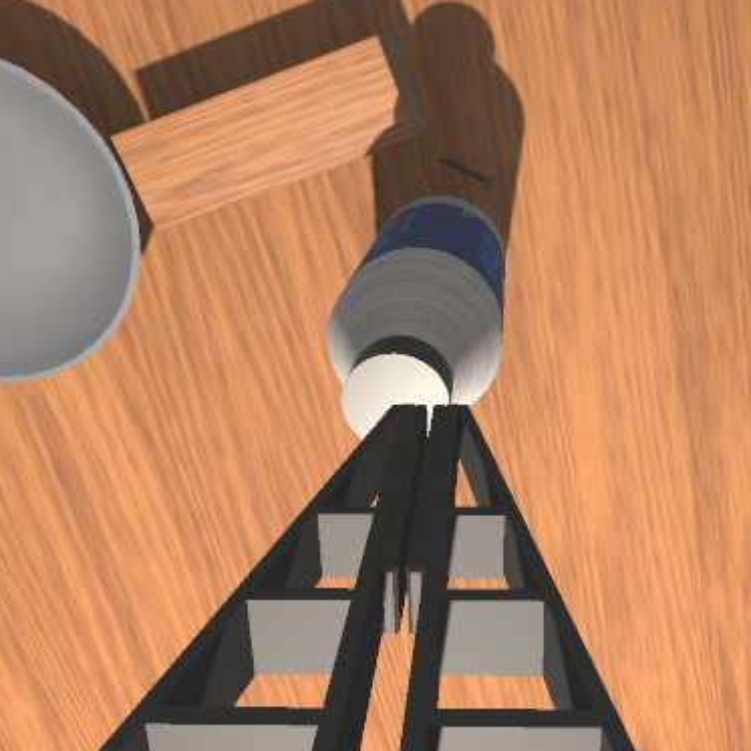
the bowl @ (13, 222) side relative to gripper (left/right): left
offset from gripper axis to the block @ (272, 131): 74 mm to the left, 27 mm up
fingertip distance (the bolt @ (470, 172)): 219 mm
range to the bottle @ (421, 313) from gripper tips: 111 mm
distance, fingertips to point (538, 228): 226 mm
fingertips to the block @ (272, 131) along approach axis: 188 mm
